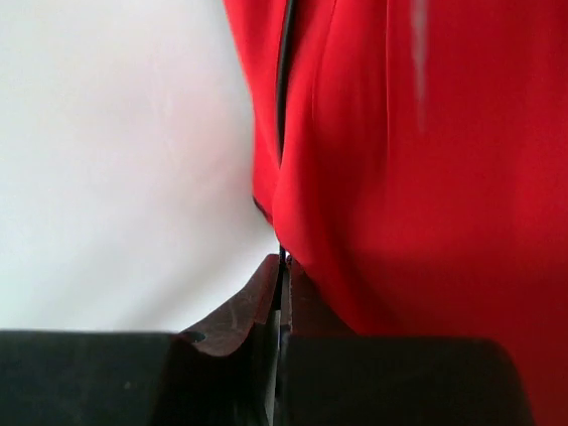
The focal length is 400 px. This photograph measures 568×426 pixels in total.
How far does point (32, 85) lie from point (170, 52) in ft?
0.673

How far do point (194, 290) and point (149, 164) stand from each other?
0.883ft

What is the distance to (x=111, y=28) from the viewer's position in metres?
0.597

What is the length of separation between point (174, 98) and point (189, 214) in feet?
0.676

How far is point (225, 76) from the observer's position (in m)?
0.671

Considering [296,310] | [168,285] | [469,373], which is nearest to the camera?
[469,373]

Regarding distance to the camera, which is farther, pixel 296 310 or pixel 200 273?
pixel 200 273

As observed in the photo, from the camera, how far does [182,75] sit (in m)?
0.650

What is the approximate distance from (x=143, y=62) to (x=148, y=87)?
3.7cm

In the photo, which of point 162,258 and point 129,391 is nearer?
point 129,391

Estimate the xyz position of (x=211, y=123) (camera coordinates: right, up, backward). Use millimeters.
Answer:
(-125, 156, -692)

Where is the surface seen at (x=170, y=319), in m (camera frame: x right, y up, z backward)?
(-0.225, -0.212, -0.795)

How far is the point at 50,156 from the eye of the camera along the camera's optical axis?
0.625 meters

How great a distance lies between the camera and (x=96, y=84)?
2.013 ft

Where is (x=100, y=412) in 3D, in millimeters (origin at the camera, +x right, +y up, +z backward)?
(-14, -15, -30)

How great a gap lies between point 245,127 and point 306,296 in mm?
642

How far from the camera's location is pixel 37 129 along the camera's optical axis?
60.8 centimetres

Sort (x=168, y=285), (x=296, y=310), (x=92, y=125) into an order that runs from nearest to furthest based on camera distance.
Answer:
(x=296, y=310) → (x=92, y=125) → (x=168, y=285)

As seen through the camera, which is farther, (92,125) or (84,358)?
(92,125)

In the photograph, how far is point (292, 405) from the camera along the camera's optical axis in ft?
0.099

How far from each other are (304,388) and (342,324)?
53mm

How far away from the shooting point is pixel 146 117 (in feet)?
2.143

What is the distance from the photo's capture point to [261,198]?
0.738 meters
